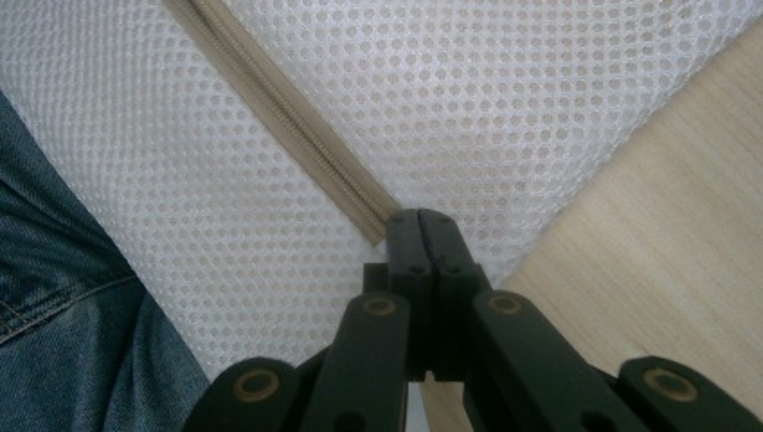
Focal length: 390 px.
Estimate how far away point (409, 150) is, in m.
0.095
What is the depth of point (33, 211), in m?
0.203
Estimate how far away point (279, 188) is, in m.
0.098
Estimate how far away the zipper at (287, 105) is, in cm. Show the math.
True size: about 1.2 cm
Edges: (266, 125), (301, 94)
Apparent size = sqrt((301 - 266)^2 + (125 - 94)^2) = 47 px
Depth = focal length * true size / apparent size = 390 * 1.2 / 47 = 10.0 cm
